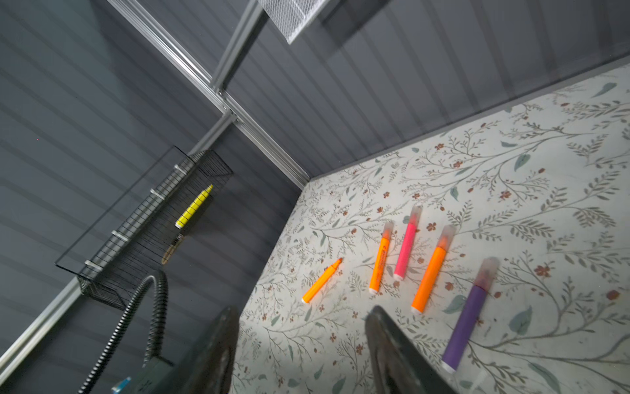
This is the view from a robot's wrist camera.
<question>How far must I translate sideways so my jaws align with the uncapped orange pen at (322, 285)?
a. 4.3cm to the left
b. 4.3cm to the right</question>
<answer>b.</answer>
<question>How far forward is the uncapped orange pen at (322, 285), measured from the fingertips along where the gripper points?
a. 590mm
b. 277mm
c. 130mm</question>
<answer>b.</answer>
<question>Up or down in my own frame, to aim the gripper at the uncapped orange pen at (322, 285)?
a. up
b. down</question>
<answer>b.</answer>
